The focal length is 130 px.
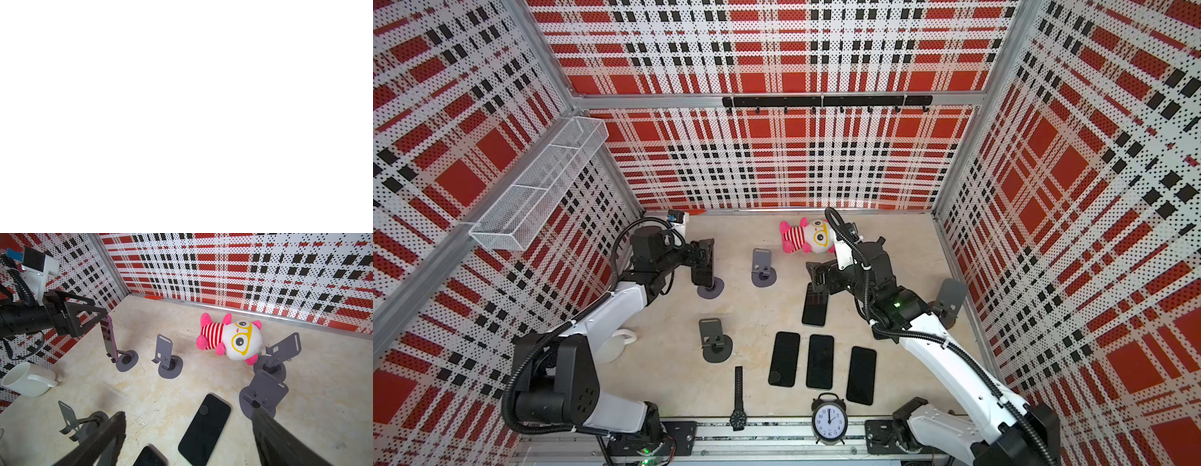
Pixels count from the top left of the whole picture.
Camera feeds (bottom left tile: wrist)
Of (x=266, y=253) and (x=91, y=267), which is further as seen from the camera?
(x=91, y=267)

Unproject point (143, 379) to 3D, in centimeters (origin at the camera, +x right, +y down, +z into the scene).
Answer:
(-14.8, 10.1, 42.8)

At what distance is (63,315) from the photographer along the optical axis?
269mm

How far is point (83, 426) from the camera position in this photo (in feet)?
1.22

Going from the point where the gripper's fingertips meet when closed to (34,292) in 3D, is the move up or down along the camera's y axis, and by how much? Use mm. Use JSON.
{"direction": "up", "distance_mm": 147}

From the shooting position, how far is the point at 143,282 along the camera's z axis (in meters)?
0.71

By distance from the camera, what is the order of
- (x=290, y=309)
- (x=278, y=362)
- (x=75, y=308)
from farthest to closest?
1. (x=290, y=309)
2. (x=278, y=362)
3. (x=75, y=308)

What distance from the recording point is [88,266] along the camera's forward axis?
0.62 metres

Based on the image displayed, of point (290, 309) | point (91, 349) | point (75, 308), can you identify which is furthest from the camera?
point (91, 349)

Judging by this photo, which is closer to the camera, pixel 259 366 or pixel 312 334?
pixel 259 366

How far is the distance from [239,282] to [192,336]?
0.26 m

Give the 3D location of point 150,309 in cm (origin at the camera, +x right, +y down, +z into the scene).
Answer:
(-18.9, -17.4, 64.4)

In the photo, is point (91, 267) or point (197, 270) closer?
point (197, 270)

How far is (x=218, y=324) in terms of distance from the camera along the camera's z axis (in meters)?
0.41

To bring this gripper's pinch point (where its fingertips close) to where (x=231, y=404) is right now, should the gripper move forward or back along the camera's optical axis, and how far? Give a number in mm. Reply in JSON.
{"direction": "forward", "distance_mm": 248}

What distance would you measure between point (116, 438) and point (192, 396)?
301 mm

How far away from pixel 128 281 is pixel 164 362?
608 millimetres

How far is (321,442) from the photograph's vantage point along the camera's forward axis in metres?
0.27

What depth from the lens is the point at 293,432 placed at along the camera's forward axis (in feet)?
0.94

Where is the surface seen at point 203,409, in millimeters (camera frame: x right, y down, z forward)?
(37, 153, 337)

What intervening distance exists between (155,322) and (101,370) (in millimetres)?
274

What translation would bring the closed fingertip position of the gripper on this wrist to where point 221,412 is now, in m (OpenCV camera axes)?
(0.083, 0.104, 0.233)

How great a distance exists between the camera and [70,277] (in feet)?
1.88

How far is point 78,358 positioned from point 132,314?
282mm

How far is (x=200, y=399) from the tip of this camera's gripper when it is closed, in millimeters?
283

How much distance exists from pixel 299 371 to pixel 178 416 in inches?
13.71

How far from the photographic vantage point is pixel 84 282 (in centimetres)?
62.5
